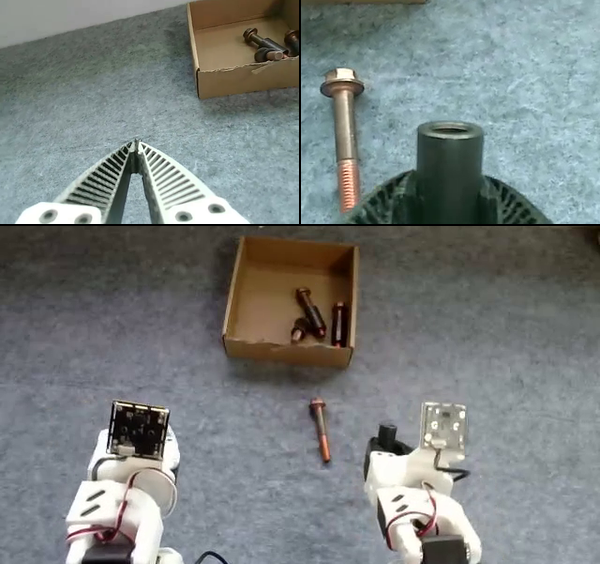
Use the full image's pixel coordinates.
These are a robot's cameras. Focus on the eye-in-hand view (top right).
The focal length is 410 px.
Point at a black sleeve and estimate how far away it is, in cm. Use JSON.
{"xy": [448, 183], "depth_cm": 10.6}
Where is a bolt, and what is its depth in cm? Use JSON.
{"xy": [343, 136], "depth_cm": 19.0}
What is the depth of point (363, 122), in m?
0.202
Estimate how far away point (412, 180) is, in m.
0.115
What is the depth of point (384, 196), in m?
0.106
